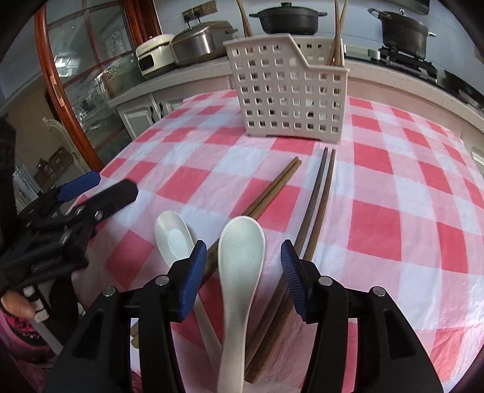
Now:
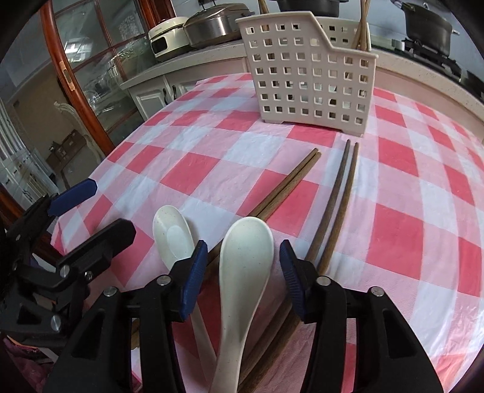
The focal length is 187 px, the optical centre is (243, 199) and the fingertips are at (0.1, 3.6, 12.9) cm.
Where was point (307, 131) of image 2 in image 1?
[288, 142]
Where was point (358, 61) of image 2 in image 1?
[332, 76]
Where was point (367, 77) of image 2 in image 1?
[340, 90]
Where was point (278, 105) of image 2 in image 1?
[261, 120]
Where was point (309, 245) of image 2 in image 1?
[295, 239]
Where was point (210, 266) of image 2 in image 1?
[209, 261]
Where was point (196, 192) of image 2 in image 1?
[191, 200]
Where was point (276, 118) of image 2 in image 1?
[260, 132]
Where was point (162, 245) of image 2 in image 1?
[163, 246]
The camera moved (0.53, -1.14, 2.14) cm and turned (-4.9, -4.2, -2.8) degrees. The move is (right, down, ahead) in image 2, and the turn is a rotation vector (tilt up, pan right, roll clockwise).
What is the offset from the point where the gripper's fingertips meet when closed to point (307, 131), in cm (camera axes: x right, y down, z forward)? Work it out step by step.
In image 1: (288, 142)
Lens distortion: small
Without the rotation = (288, 142) rotated by (4.9, 4.2, 2.8) degrees = (308, 125)
Parallax in y = 125 - 131 = -6 px, too small to triangulate
Depth ≈ 21.3 cm
Right of the camera ≈ 8.0 cm
Down from the camera ≈ -8.5 cm
Offset = (right, down, depth) - fingertips = (8.0, -8.5, 21.3) - (0.1, 3.6, 12.9) = (7.9, -12.1, 8.4) cm
Between the fingers? no
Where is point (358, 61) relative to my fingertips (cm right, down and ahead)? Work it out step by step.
In image 1: (332, 76)
Lens distortion: too large to triangulate
Depth ≈ 12.0 cm
Right of the camera ≈ 11.5 cm
Down from the camera ≈ -13.8 cm
Offset = (right, down, depth) - fingertips = (11.5, -13.8, 12.0) - (0.1, 3.6, 12.9) = (11.4, -17.4, -0.9) cm
Between the fingers? no
